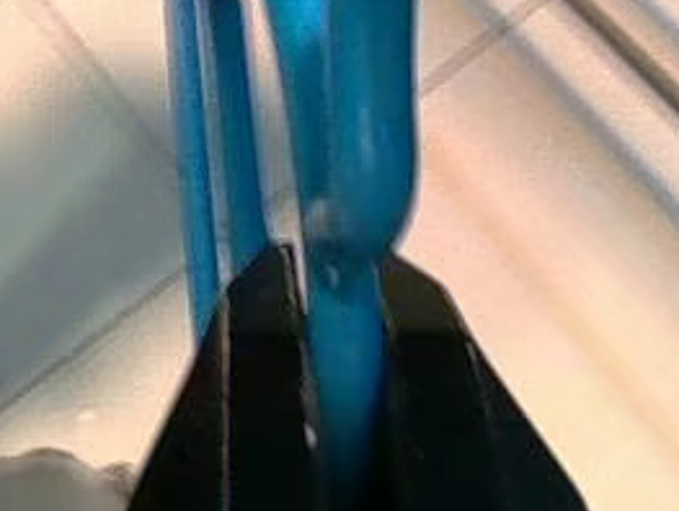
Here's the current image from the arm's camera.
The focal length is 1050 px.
Input: Please tell me the depth of the spot at pixel (373, 409) as seen from the camera.
Output: 82 millimetres
Input: Distance of the spot at pixel (238, 365) relative to the spot at pixel (16, 11)?
Output: 747 millimetres
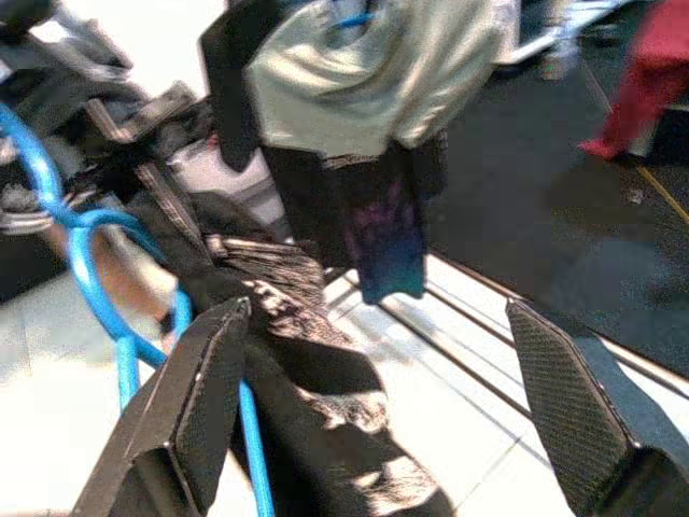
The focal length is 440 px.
Input: Please tell me the depth of the spot at pixel (588, 373) as seen from the camera.
Output: 79 millimetres
Input: Distance of the spot at pixel (613, 488) relative to the spot at pixel (588, 373)?
Output: 19 millimetres
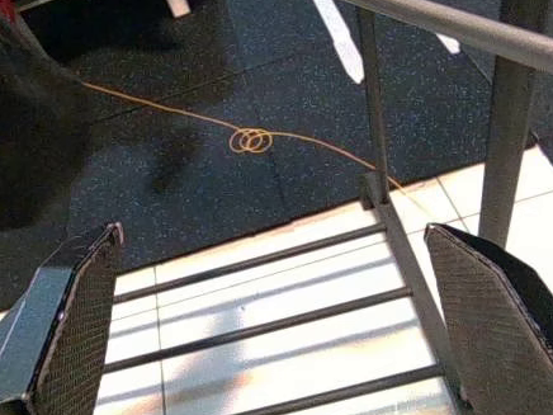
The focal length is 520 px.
Input: Please tell me the depth of the spot at pixel (521, 310) as seen from the camera.
Output: 83 millimetres
Input: Distance of the spot at pixel (31, 380) relative to the spot at pixel (202, 274)?
Output: 830 millimetres
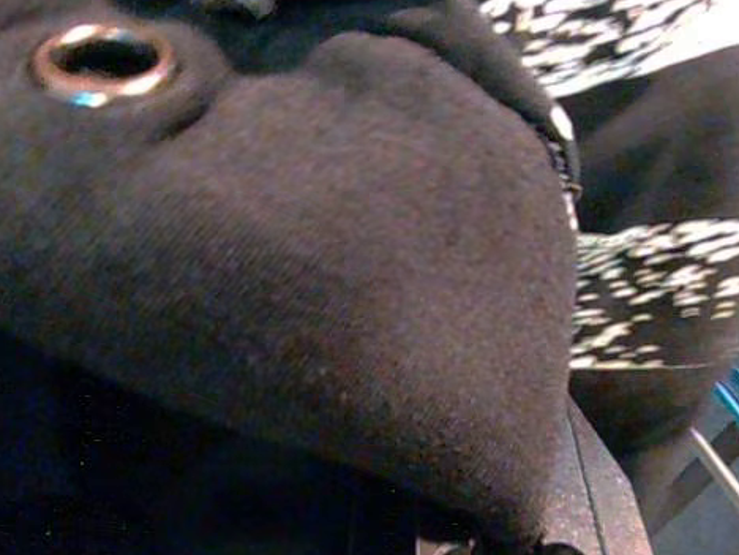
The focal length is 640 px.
Input: Please tell me the depth of the spot at pixel (333, 46) as seen from the camera.
Output: 71 millimetres
Input: Distance of the spot at pixel (333, 46) relative to the spot at pixel (400, 117)?
Output: 15 millimetres
